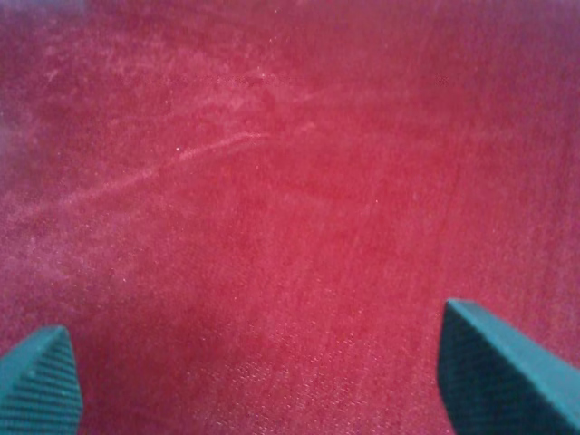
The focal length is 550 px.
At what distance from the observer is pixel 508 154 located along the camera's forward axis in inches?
17.34

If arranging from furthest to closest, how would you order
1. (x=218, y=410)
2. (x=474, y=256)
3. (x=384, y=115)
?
(x=384, y=115), (x=474, y=256), (x=218, y=410)

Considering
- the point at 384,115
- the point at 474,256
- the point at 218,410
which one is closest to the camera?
the point at 218,410

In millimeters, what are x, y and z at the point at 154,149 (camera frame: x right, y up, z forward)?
(-111, 62, 436)

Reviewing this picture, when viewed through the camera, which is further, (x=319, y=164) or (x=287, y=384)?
(x=319, y=164)

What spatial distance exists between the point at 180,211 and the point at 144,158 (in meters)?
0.058

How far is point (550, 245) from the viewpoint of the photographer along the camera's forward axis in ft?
1.316

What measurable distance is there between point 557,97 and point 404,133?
0.452 feet

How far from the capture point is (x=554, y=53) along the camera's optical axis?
497mm

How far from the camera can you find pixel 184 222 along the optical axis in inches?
15.97

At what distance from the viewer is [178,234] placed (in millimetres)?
401

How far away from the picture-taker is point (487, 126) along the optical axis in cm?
45.4

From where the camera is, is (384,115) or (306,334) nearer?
(306,334)

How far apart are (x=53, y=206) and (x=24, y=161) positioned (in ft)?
0.162

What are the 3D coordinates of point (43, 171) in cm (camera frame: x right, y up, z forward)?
(-19.2, 4.3, 42.5)

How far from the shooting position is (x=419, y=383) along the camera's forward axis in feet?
1.149

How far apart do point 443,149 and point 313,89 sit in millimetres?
119

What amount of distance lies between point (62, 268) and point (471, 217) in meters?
0.294

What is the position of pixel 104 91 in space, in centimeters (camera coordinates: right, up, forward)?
(-15.9, 11.4, 46.5)

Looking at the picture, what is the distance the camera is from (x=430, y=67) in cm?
48.5

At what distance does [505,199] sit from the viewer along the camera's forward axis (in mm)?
420

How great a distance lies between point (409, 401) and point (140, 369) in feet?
0.554

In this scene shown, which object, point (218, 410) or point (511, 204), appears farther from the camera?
point (511, 204)
